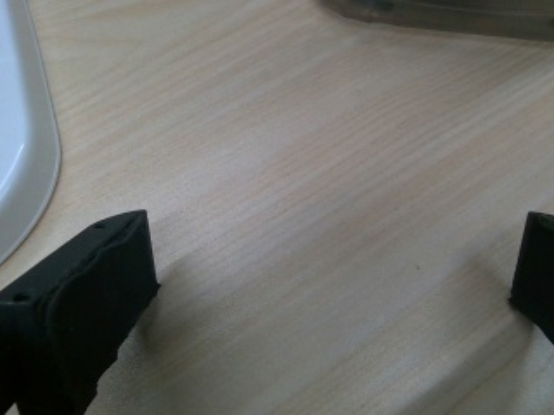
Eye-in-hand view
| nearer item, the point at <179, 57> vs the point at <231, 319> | point at <231, 319> |
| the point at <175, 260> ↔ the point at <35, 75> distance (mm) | 84 |
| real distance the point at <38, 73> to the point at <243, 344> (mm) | 116 |
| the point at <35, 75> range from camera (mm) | 131 |
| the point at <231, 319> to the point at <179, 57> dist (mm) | 95 |
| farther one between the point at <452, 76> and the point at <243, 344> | point at <452, 76> |
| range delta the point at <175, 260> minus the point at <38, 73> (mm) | -29 |
